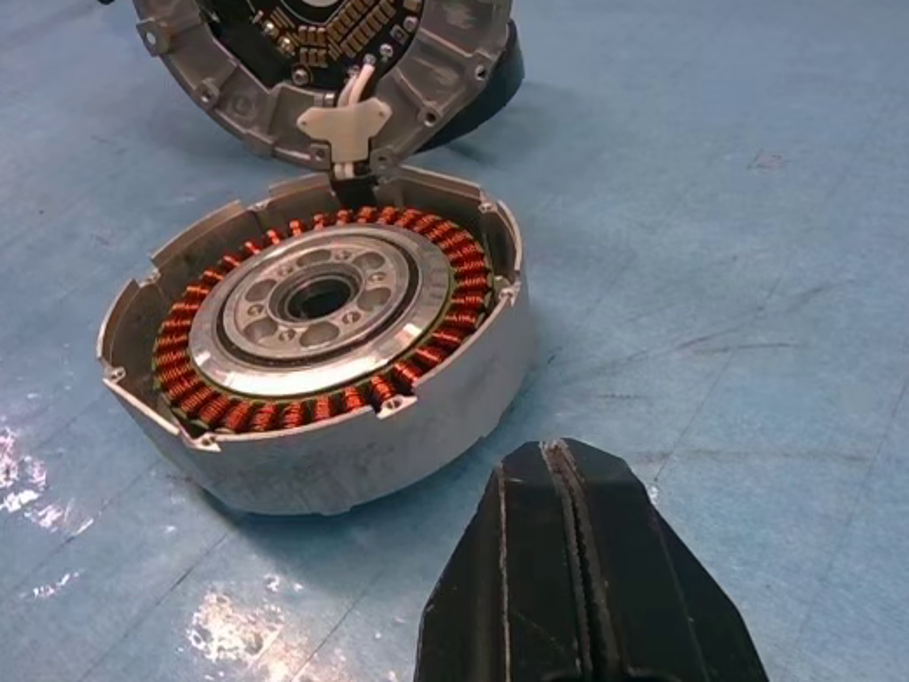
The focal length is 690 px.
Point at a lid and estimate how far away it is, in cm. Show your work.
Position in the image: (332, 67)
Opposite edges: (171, 72), (491, 72)
Span in the image = 491 − 171 = 320 px
Real span ≈ 8.5 cm
Depth = focal length × real span ÷ span in the image = 690 × 8.5 ÷ 320 = 18.3 cm
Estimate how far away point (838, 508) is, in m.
0.134
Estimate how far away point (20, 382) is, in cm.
20.6
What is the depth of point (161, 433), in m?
0.136
